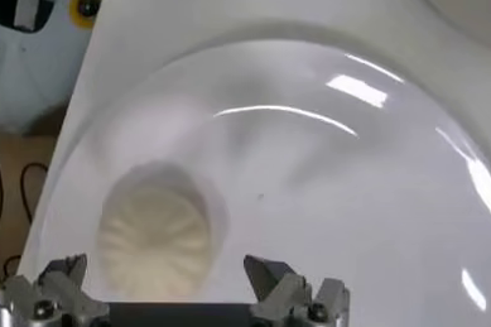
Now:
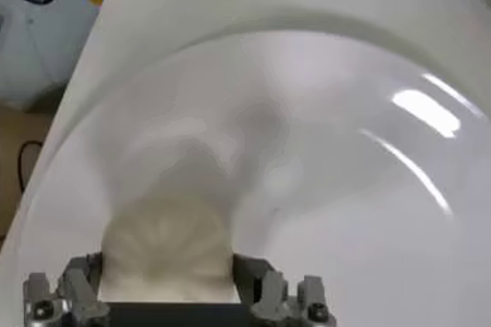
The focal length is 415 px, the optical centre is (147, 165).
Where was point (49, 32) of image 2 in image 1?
[42, 58]
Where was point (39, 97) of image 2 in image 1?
[37, 121]
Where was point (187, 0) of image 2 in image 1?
[166, 22]
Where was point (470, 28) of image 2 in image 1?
[413, 23]
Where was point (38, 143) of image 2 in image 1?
[38, 164]
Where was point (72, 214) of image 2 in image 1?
[83, 217]
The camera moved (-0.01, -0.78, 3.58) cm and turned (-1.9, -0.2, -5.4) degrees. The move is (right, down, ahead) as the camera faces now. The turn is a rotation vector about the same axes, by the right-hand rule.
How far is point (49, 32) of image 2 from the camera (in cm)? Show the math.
In image 1: (42, 58)
Lens distortion: small
Corrected for the turn = (42, 58) rotated by (1.9, 0.2, 5.4) degrees = (54, 34)
Shift in x = 54 - 49 = 5 px, too small to triangulate
Depth by eye ≈ 80.4 cm
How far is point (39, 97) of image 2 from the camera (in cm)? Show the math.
In image 1: (37, 121)
Lens distortion: small
Corrected for the turn = (37, 121) rotated by (1.9, 0.2, 5.4) degrees = (43, 97)
Shift in x = 43 - 39 = 4 px, too small to triangulate
Depth by eye ≈ 86.7 cm
